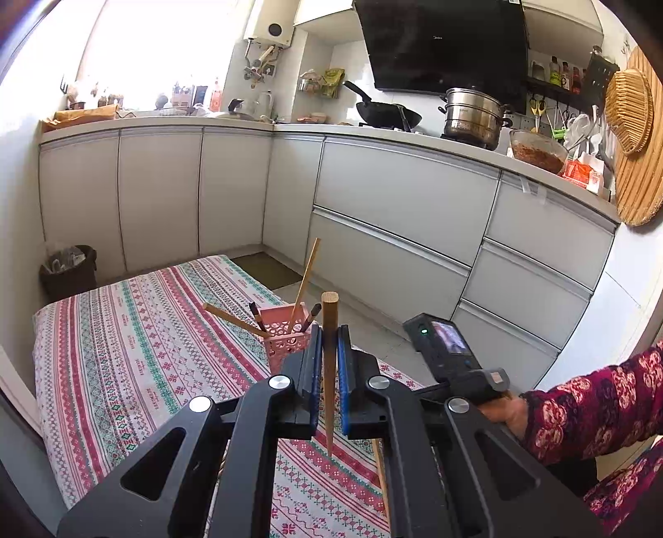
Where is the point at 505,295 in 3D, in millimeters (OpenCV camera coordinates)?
(547, 77, 670)

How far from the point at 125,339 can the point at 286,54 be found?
6.355 feet

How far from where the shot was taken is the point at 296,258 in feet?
4.289

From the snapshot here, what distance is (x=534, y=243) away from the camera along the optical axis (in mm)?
573

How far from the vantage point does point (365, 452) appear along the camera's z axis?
282mm

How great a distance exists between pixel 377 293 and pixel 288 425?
3.193 ft

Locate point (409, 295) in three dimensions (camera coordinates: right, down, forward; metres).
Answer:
(0.288, 0.091, 0.919)

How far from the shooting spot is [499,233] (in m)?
0.645

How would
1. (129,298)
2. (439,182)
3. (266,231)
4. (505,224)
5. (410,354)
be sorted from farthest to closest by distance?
(266,231) → (410,354) → (439,182) → (505,224) → (129,298)

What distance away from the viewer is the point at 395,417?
0.062 m

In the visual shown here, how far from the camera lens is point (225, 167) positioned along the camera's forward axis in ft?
3.611

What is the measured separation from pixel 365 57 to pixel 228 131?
3.494 feet

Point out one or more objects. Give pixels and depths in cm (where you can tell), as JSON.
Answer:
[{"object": "patterned tablecloth", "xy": [137, 351], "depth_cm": 34.4}, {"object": "dark bin", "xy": [68, 271]}, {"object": "pink perforated holder", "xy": [286, 339], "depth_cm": 33.6}, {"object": "thick wooden chopstick", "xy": [330, 306], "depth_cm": 11.1}]

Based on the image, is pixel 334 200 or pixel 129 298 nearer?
pixel 129 298

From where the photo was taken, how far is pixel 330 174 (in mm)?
1029

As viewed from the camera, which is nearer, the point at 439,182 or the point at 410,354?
the point at 439,182

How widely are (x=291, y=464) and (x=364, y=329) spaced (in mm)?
820

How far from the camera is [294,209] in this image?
1227 mm
